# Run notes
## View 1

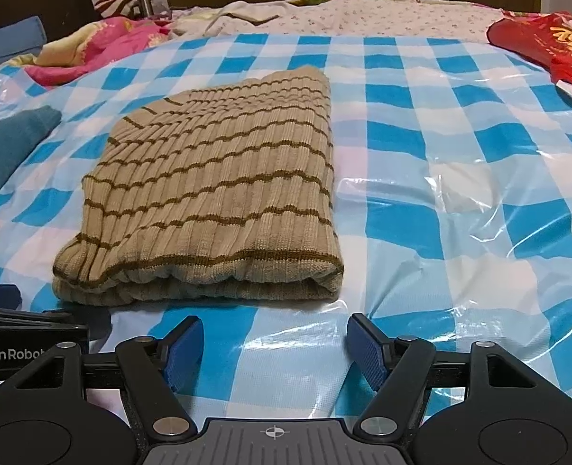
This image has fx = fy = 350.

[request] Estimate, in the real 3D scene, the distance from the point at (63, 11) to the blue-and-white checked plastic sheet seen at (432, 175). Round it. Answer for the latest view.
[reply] 1.51 meters
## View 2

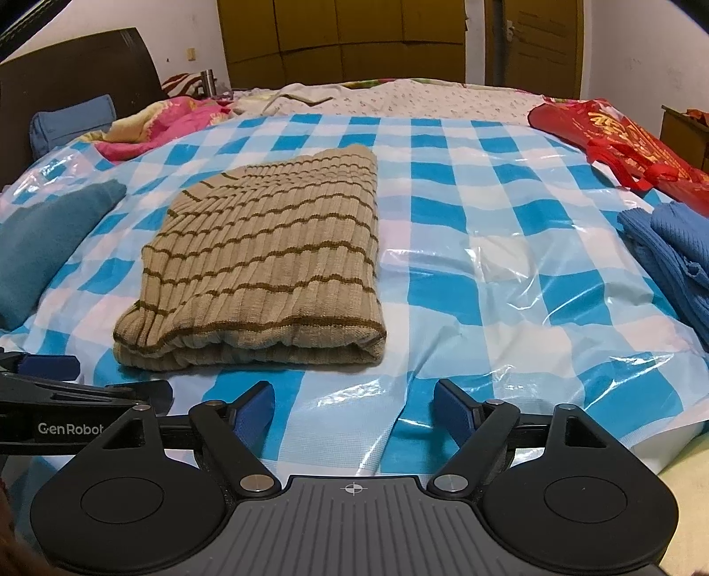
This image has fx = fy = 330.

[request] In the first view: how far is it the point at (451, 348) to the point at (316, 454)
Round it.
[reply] 0.12 meters
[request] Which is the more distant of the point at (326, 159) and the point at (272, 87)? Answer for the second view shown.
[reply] the point at (272, 87)
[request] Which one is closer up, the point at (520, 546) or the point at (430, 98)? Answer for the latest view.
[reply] the point at (520, 546)
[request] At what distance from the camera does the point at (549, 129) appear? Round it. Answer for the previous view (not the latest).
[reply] 0.27 meters
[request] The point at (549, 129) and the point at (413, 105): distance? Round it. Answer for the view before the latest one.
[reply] 0.15 meters
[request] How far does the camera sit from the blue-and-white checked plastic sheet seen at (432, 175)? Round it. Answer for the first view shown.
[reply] 0.27 meters
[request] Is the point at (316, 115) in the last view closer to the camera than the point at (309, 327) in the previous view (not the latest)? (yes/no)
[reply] no
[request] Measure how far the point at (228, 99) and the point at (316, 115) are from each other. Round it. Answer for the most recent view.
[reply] 0.82 meters
